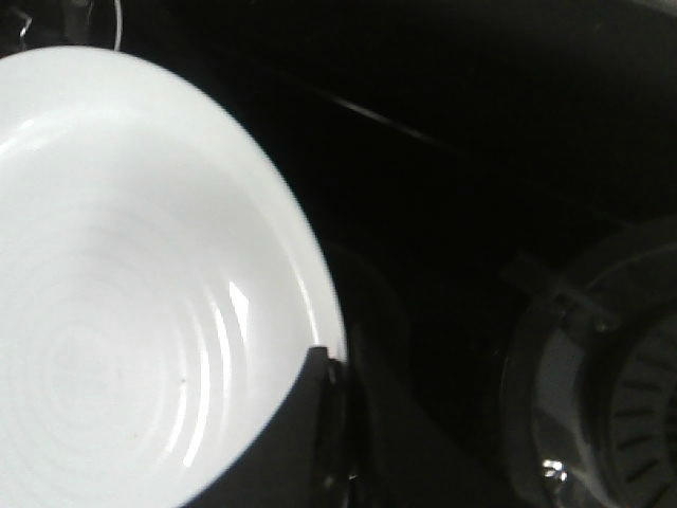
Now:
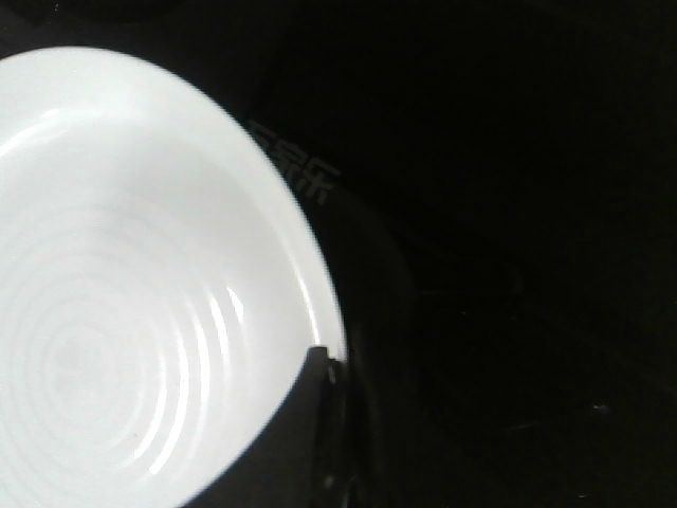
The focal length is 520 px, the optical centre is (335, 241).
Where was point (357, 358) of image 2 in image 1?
on the gripper
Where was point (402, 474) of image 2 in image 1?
on the gripper
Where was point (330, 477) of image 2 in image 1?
on the gripper
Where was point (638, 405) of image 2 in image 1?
out of view
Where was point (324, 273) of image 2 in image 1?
moved
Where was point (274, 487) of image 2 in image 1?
on the gripper
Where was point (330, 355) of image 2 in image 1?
on the gripper
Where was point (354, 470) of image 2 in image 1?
on the gripper
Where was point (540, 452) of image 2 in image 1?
out of view
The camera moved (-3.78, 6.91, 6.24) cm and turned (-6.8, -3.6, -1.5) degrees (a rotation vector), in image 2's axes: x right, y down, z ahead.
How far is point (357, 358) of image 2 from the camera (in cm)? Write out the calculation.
Match in image 1: it moves with the camera, so can't triangulate
Depth by eye: about 10.3 cm
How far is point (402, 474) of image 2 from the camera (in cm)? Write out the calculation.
Match in image 1: it moves with the camera, so can't triangulate
Depth by eye: about 6.7 cm
